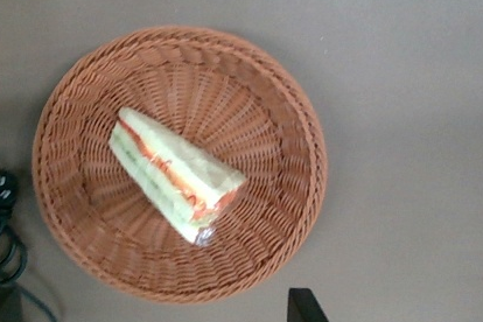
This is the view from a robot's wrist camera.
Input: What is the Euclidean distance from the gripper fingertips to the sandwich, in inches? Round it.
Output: 10
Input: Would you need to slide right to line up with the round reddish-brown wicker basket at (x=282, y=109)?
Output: Yep.
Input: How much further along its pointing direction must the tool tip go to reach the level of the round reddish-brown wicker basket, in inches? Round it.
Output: 12
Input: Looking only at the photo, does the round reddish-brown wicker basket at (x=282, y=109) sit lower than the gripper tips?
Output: Nope.
